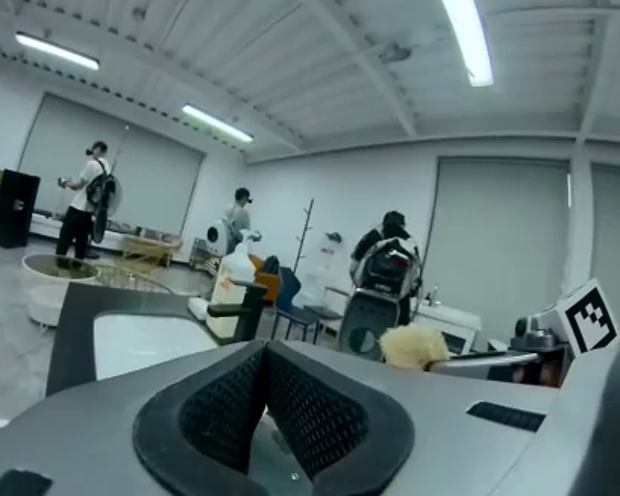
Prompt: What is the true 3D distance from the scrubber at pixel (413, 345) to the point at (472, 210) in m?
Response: roughly 3.08 metres

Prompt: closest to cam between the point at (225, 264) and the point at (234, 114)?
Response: the point at (225, 264)

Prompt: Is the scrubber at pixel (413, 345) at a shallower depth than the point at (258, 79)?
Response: yep

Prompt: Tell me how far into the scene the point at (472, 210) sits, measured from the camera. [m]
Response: roughly 2.60 metres

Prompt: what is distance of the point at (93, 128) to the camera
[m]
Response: roughly 2.76 metres

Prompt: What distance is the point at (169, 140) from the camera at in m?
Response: roughly 3.89 metres

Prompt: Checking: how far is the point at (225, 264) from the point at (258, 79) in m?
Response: roughly 2.86 metres

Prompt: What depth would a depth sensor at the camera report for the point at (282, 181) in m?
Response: roughly 4.32 metres

